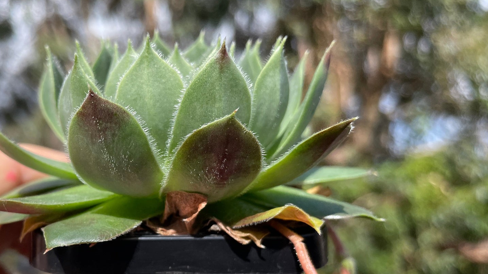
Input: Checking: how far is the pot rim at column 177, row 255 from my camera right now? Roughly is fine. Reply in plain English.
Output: Along the camera's viewing axis, the pot rim at column 177, row 255 is 16 cm out.
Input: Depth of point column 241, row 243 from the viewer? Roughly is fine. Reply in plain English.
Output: The camera sees point column 241, row 243 at a depth of 15 cm.
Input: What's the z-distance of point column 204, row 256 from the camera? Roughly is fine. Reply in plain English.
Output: Point column 204, row 256 appears at a camera distance of 16 cm.
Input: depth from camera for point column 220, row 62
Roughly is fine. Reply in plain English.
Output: Point column 220, row 62 has a depth from the camera of 14 cm.
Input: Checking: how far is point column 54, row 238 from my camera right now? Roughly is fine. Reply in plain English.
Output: Point column 54, row 238 has a depth from the camera of 15 cm.
